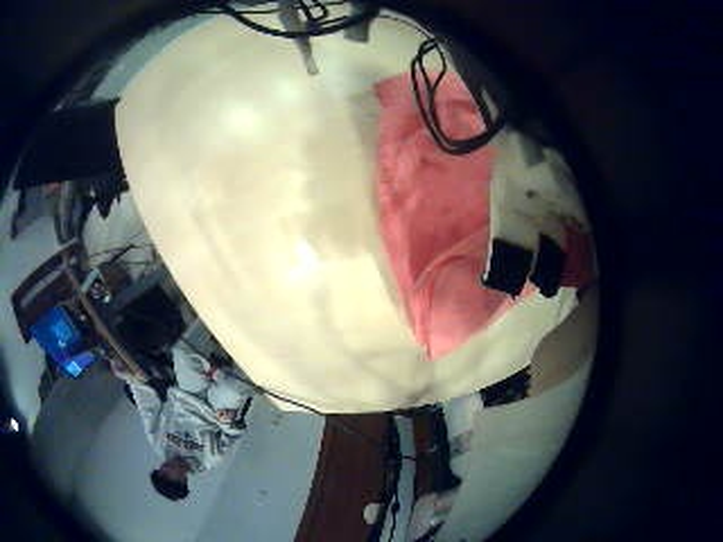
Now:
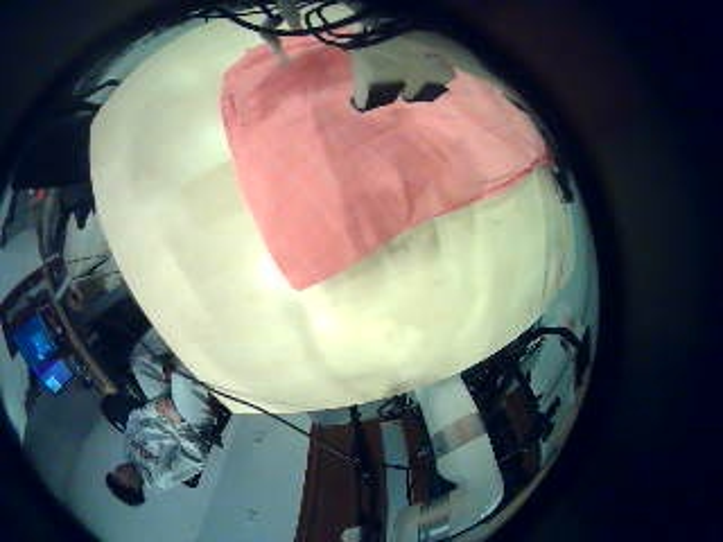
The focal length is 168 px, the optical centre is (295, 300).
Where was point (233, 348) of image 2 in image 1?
[304, 365]
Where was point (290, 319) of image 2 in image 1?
[368, 349]
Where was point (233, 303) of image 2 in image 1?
[319, 333]
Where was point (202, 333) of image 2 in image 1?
[275, 350]
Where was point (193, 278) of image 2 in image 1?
[279, 308]
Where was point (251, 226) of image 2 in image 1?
[357, 275]
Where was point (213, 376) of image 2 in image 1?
[272, 381]
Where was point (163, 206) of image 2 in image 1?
[249, 233]
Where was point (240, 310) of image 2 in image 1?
[324, 339]
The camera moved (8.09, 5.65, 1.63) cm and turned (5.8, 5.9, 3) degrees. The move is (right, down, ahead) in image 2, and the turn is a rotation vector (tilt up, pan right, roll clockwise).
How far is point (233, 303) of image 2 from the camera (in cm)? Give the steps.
Same point in image 1: (319, 333)
Lens distortion: small
Corrected for the turn = (319, 333) rotated by (-5.8, -5.9, -3) degrees = (304, 350)
Disparity in x = 304 - 233 = 71 px
Pixels from centre = 304 - 295 = 9 px
Depth = (focal length · move right - pixels from centre · move ahead) / disparity = (168 · 8.09 - 9 · 1.63) / 71 = (1359.12 - 14.67) / 71 = 1344.45 / 71 = 18.9 cm
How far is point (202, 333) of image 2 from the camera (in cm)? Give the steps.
Same point in image 1: (275, 350)
Lens distortion: too large to triangulate
Depth by eye ≈ 21.7 cm
